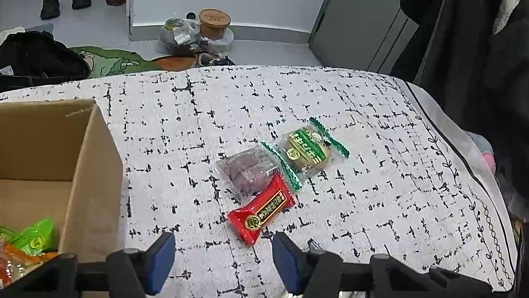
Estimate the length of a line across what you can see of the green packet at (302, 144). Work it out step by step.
Real size ≈ 5.1 cm
Endpoints: (293, 131), (320, 170)
Size in the image = √((320 - 293)² + (170 - 131)²) = 47 px
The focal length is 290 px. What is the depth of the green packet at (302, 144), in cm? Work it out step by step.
Depth = focal length × real size / size in the image = 290 × 5.1 / 47 = 31.5 cm
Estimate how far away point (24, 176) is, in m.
0.24
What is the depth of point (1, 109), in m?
0.18
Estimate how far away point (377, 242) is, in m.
0.27
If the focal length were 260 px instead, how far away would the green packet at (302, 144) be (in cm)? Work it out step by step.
Depth = focal length × real size / size in the image = 260 × 5.1 / 47 = 28.2 cm
